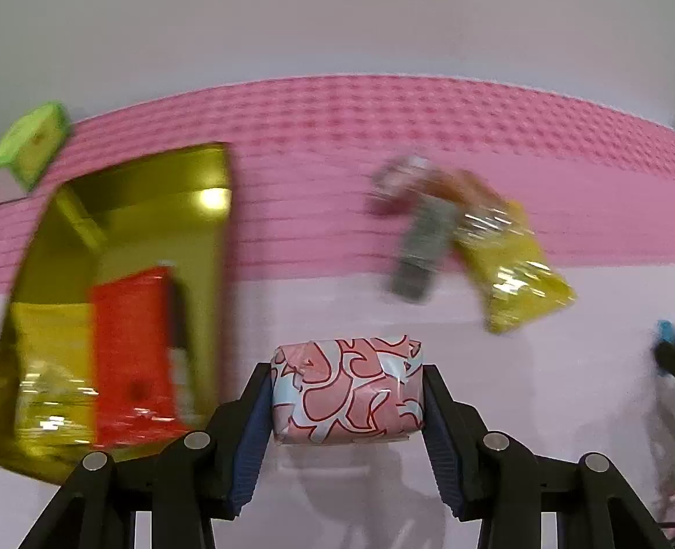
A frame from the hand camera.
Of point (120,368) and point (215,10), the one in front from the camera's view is point (120,368).
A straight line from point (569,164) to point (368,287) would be 263 mm long.
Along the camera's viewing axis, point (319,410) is 99 mm out.
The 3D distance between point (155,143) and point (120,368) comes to 264 mm.
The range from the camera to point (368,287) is 228 mm.
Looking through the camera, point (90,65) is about 330 mm away.
